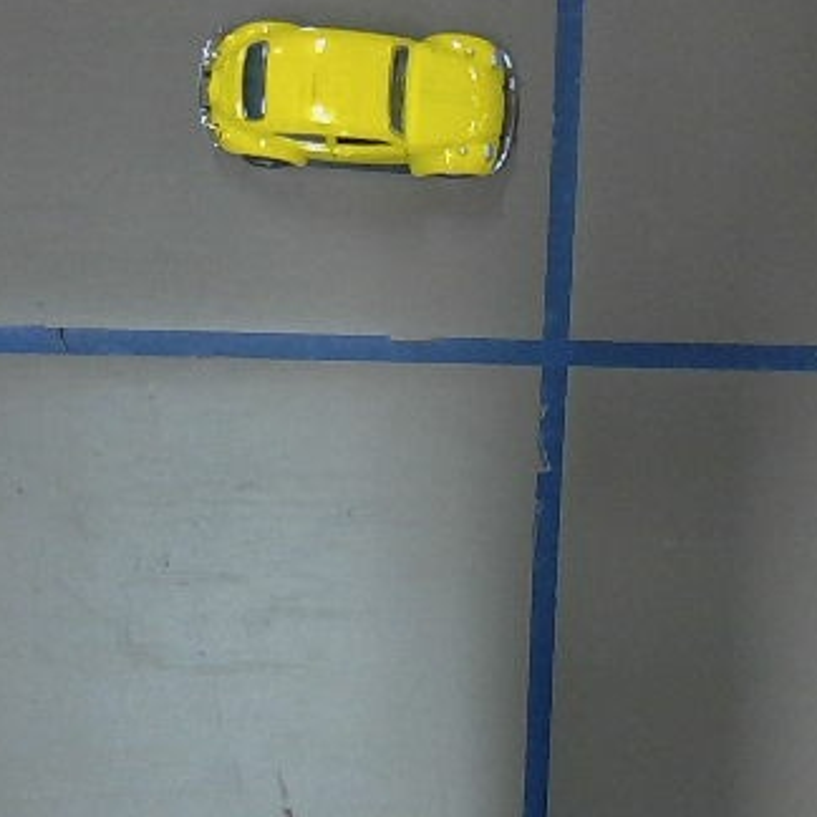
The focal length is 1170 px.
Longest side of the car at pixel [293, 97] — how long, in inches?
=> around 4.5 inches
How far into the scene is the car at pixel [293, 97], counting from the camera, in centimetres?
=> around 40.6 centimetres
